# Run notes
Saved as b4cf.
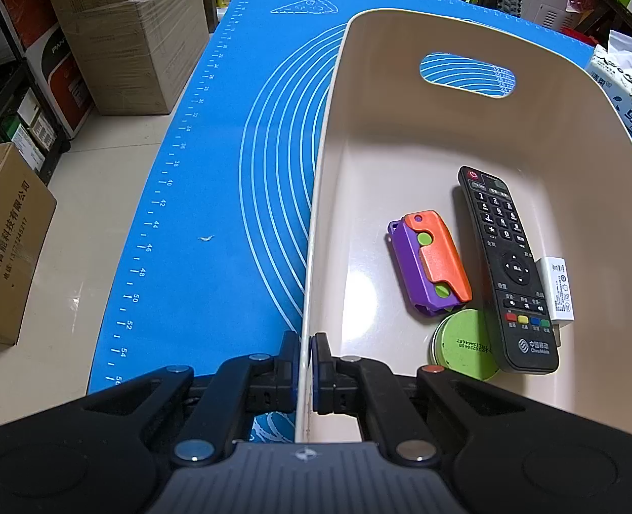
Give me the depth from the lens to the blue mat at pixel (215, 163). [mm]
293 mm.
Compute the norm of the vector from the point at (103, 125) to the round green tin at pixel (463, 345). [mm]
1080 mm.
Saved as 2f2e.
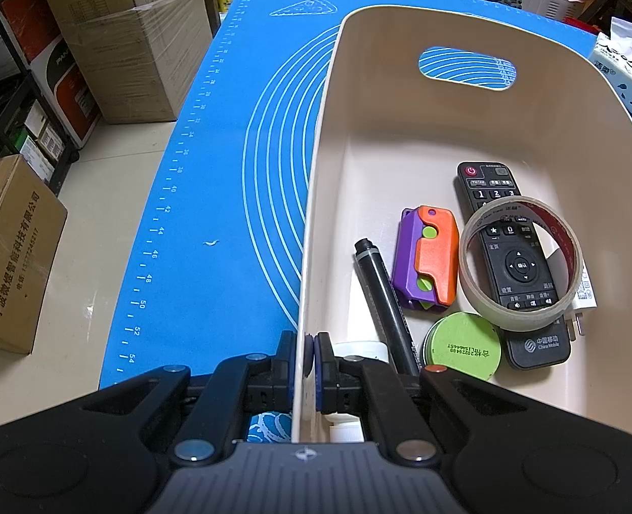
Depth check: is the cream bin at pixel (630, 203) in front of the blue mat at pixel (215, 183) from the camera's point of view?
Yes.
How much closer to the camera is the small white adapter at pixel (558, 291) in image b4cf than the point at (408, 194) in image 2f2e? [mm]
65 mm.
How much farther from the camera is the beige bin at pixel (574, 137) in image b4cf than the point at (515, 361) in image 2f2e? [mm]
35 mm.
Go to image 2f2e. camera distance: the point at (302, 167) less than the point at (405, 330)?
No.
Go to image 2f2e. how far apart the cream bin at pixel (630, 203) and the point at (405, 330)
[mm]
174 mm.
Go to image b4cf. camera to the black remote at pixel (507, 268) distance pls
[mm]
222 mm.
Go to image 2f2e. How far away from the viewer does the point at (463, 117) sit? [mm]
281 mm.
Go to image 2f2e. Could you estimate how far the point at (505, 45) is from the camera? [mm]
222 mm.
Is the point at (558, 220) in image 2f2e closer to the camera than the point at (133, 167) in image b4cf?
Yes.
